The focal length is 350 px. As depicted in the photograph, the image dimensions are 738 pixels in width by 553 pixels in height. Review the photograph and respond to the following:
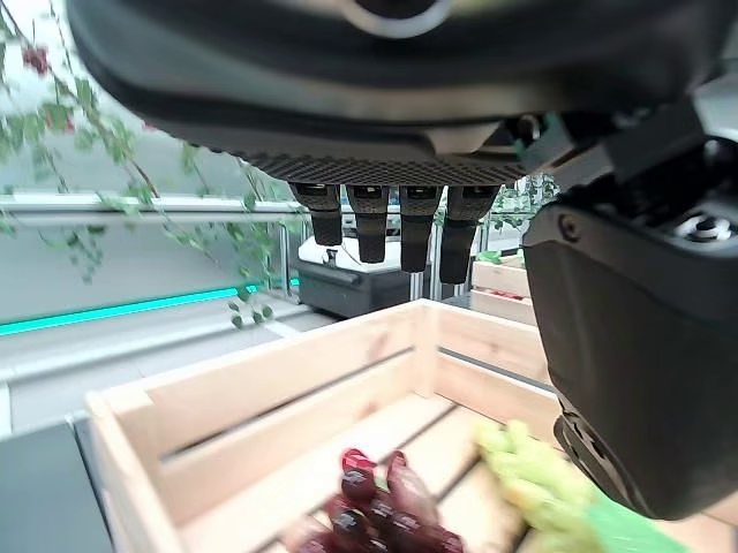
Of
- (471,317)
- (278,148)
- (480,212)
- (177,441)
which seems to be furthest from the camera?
(471,317)

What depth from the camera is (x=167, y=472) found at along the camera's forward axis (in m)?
0.256

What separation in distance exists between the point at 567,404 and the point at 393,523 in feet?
0.569

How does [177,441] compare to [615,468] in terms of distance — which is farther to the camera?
[177,441]

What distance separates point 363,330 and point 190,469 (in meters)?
0.198

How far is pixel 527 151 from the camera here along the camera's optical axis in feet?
0.209

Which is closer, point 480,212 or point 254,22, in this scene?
point 254,22

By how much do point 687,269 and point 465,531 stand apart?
29.3 cm

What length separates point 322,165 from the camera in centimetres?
8.1

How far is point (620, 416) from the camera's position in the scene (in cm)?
7.6

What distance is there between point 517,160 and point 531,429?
392 mm

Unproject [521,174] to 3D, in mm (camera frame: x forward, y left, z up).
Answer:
(81, -31, 26)

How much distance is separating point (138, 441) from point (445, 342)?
1.080ft

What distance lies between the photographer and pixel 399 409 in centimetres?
43.3

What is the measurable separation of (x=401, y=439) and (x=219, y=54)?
1.287ft

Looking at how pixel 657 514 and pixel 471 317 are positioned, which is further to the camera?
pixel 471 317

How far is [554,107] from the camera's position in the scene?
0.165ft

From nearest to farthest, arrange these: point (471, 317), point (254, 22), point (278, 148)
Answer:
point (254, 22) → point (278, 148) → point (471, 317)

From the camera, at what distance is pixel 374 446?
0.370 m

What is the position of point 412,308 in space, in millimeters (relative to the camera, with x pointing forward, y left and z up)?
(442, -31, -25)

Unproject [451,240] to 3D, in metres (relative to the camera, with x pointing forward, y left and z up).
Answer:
(0.166, -0.030, 0.023)

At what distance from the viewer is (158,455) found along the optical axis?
0.250 m

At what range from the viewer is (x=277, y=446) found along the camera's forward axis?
0.320 metres
